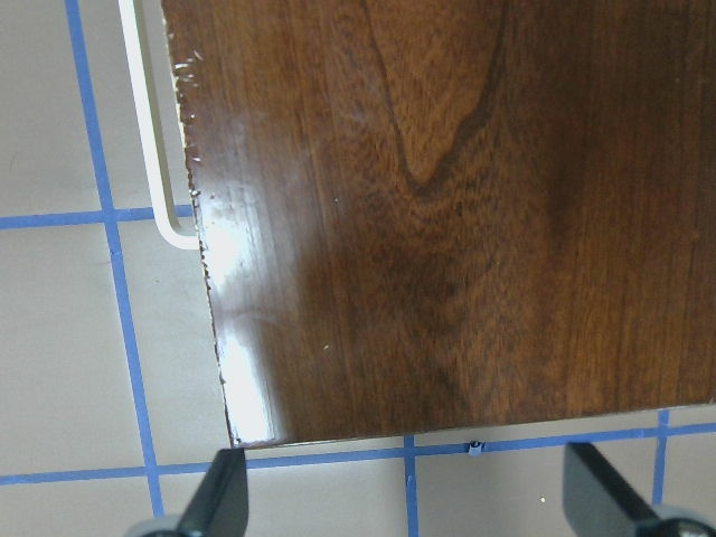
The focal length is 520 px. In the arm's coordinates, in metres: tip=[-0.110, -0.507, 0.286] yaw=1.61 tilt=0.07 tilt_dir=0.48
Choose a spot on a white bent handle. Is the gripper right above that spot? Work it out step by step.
White bent handle: at (168, 217)
Where the gripper would land: (383, 363)
Offset right in the image ≈ -0.116 m
Offset up in the image ≈ 0.066 m
Image right, in the arm's axes = (cos(yaw), sin(yaw)) = (cos(1.61), sin(1.61)) = (-0.039, 0.999)
Image up, in the arm's axes = (-sin(yaw), cos(yaw)) = (-0.999, -0.039)
Move = offset right × image right + offset up × image up = -0.116 × (-0.039, 0.999) + 0.066 × (-0.999, -0.039) = (-0.061, -0.118) m
Goal = tip + move = (-0.110, -0.507) + (-0.061, -0.118) = (-0.171, -0.625) m
Distance to move = √((-0.061)² + (-0.118)²) = 0.133 m
Lined up (within 0.02 m)? 0.133 ≥ 0.02, so no
